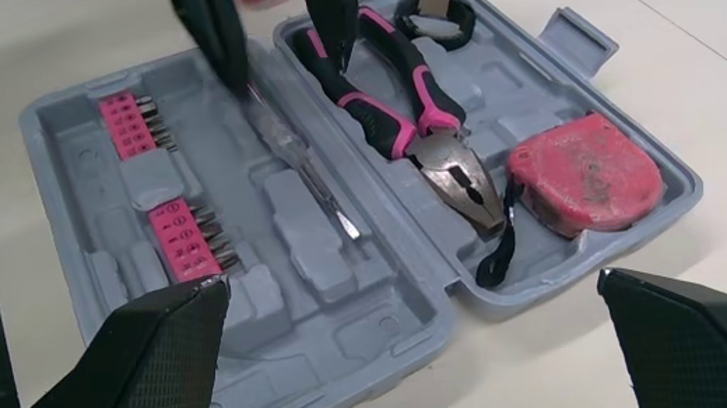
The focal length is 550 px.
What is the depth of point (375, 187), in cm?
23.4
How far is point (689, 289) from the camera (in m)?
0.082
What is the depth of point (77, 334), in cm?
21.8
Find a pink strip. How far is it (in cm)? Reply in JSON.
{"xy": [189, 256], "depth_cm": 21.4}
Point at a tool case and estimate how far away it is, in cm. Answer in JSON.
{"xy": [336, 316], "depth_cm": 21.9}
